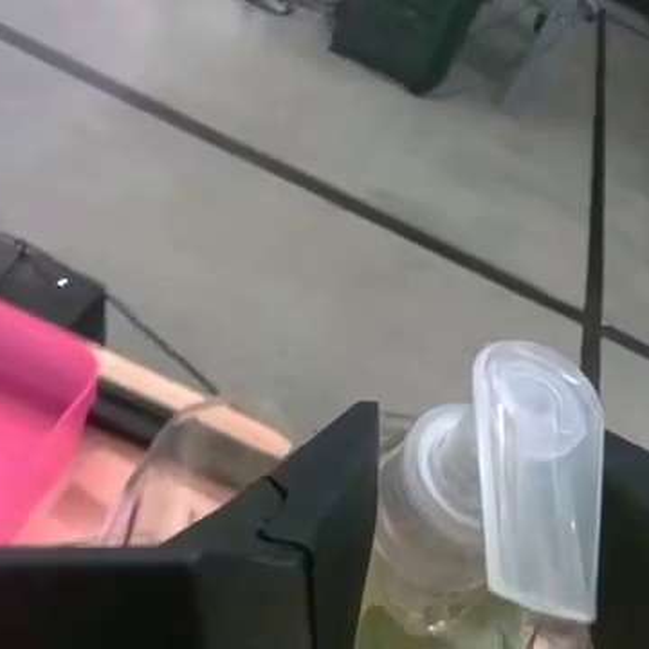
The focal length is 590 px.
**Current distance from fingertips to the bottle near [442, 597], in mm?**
Around 30 mm.

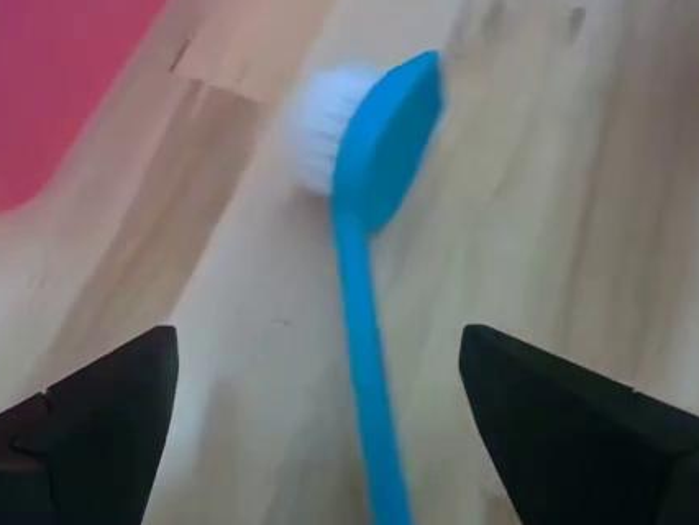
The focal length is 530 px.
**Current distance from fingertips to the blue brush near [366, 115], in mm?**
Around 57 mm.

